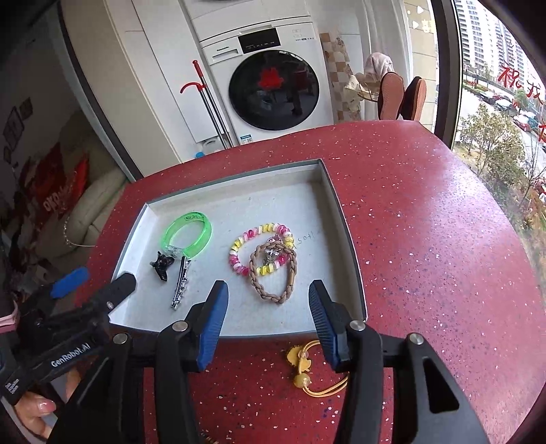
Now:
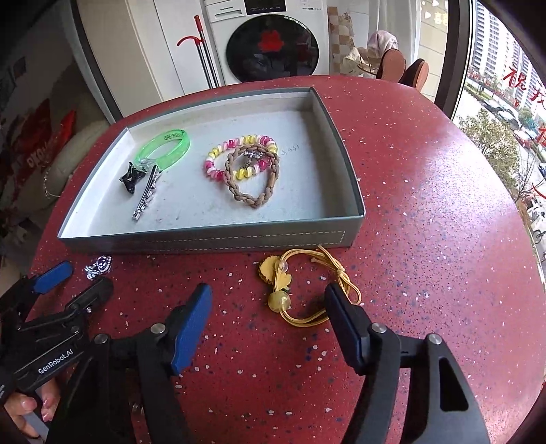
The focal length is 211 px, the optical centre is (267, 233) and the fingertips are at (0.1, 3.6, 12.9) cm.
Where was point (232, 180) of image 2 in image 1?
[257, 280]
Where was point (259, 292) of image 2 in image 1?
[286, 373]
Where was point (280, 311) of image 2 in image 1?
[302, 387]
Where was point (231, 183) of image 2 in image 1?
[257, 284]
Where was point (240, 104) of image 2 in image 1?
[253, 182]
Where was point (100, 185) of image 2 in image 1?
[132, 264]
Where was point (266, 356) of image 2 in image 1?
[294, 416]
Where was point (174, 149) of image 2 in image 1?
[199, 238]
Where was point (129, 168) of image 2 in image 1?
[159, 256]
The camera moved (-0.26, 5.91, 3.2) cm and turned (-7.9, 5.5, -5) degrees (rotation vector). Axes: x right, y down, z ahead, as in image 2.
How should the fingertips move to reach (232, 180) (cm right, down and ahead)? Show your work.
Same point in image 1: (257, 280)
Lens distortion: small
With the camera's turn undone = (257, 280) rotated by (7.9, -5.5, 5) degrees = (234, 249)
Parallax in y = 249 - 180 = 69 px
Pixels from centre = 249 - 233 = 16 px
Depth = (focal length * move down - pixels from centre * move ahead) / parallax = (211 * 5.91 - 16 * 3.2) / 69 = (1247.01 - 51.2) / 69 = 1195.81 / 69 = 17.3 cm
Right of the camera = (x - centre x) * depth / focal length = (232 - 267) * 17.3 / 211 = -2.9 cm
Down from the camera = (y - centre y) * depth / focal length = (180 - 233) * 17.3 / 211 = -4.3 cm
Offset = (right, down, depth) - fingertips = (-2.9, -4.3, 17.3) - (0.1, 3.6, 12.9) = (-3.0, -7.9, 4.4) cm
Would the fingertips close on that exact spot? no
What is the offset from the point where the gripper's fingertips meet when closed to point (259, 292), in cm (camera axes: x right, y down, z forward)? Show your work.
Same point in image 1: (286, 373)
Lens distortion: too large to triangulate
Depth by eye ≈ 13.3 cm
Right of the camera ≈ -0.5 cm
Down from the camera ≈ 3.9 cm
Offset = (right, down, depth) - fingertips = (-0.5, 3.9, 13.3) - (0.1, 3.6, 12.9) = (-0.6, 0.3, 0.4) cm
Would the fingertips close on that exact spot? yes
